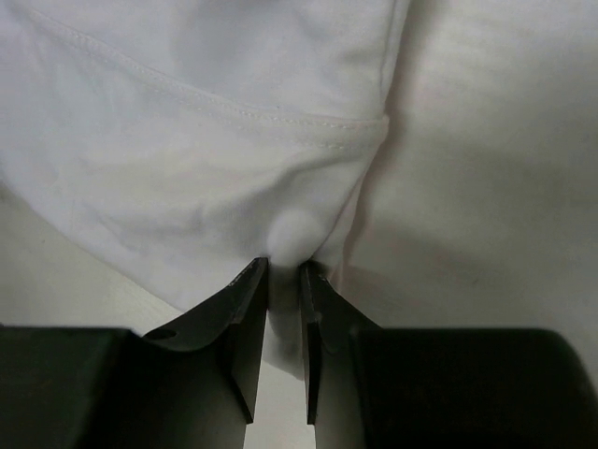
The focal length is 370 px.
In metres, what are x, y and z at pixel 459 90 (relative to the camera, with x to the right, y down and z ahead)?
(0.044, -0.038, 0.100)

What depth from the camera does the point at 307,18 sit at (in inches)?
4.58

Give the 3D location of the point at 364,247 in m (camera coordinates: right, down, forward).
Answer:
(0.024, 0.006, 0.134)

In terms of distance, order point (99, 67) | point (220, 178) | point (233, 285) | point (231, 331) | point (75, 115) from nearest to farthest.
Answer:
point (231, 331) → point (233, 285) → point (220, 178) → point (99, 67) → point (75, 115)

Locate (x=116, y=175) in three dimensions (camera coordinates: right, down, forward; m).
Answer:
(-0.100, -0.030, 0.198)

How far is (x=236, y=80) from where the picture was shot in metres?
0.141

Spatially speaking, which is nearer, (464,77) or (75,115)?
(464,77)

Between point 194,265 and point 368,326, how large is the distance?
0.125 meters

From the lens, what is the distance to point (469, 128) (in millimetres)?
102

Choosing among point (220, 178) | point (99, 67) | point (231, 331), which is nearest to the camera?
point (231, 331)

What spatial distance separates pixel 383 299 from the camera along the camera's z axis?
13.8 centimetres

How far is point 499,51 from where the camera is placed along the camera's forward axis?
0.301ft

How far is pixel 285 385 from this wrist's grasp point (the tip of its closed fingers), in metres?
0.074

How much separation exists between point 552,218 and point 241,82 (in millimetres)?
114

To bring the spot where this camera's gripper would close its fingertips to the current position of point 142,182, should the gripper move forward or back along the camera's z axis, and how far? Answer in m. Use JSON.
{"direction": "forward", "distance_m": 0.038}

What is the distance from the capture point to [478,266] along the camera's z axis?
0.377 feet

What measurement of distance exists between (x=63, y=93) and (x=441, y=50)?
199 mm

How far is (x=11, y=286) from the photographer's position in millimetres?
346

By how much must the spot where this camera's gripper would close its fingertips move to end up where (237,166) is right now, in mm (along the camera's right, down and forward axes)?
(-19, -43, 2)

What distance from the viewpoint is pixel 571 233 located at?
0.099 metres

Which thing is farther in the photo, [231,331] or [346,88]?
[346,88]

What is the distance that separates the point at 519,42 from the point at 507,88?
11mm

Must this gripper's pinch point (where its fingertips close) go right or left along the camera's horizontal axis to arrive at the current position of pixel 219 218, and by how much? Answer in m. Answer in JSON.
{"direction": "left", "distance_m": 0.028}

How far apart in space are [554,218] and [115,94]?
0.624 feet

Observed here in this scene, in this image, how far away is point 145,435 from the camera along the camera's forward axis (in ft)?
0.157

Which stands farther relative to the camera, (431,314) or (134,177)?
(134,177)

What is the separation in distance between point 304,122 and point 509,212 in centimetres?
7.1
